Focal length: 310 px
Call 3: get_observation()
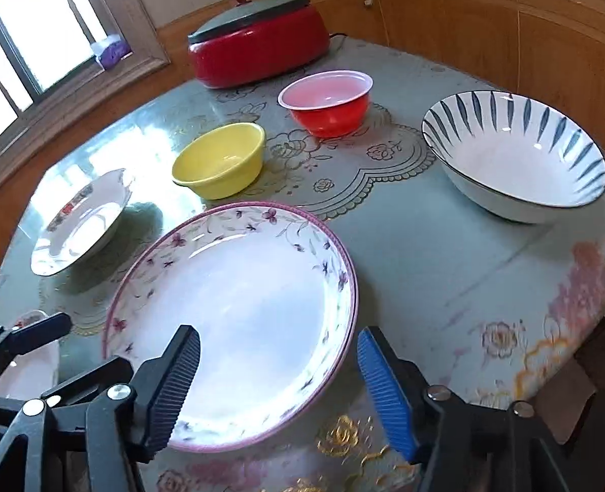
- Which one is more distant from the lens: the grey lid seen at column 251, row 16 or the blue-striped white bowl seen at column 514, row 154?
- The grey lid
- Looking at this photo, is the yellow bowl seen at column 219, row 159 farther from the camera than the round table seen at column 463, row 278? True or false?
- True
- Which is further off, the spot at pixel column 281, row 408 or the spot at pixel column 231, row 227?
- The spot at pixel column 231, row 227
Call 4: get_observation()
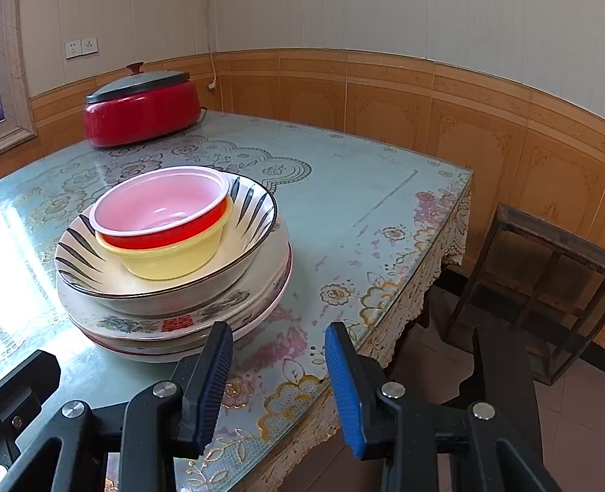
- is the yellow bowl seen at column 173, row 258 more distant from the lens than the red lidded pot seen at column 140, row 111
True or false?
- False
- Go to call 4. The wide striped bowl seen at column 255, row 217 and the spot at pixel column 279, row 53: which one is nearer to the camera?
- The wide striped bowl seen at column 255, row 217
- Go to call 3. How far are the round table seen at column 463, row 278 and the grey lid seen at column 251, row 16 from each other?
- 556mm
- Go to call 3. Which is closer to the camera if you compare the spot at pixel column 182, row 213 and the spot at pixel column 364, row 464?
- The spot at pixel column 364, row 464
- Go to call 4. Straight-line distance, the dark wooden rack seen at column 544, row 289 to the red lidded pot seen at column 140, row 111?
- 1482mm
